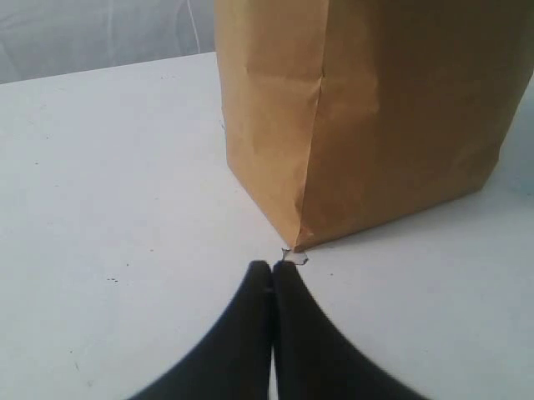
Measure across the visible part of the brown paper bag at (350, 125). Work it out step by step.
Physical span ≈ 23.2 cm
Opposite edges: (225, 125), (509, 125)
Span in the image = 509 - 225 = 284 px
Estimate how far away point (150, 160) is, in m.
0.45
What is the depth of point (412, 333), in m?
0.26
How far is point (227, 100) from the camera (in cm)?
34.7
